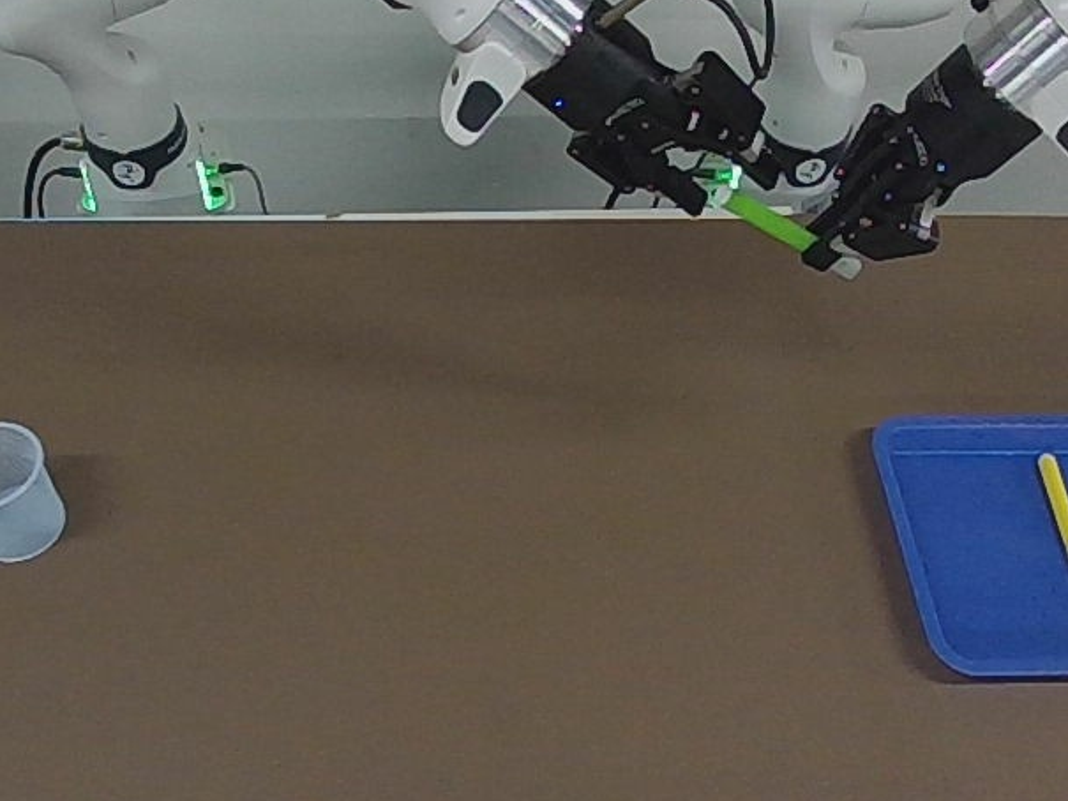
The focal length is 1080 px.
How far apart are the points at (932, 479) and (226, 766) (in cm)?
69.7
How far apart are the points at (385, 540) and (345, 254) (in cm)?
36.9
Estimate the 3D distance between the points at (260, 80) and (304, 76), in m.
0.075
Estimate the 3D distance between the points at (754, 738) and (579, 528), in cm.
23.9
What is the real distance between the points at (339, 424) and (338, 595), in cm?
18.8
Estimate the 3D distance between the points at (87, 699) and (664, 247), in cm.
75.6
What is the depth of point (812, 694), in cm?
92.0
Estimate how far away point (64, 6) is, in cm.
108.8
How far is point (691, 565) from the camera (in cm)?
98.8
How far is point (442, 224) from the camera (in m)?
1.238
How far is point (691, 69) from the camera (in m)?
0.664
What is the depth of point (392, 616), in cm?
95.4
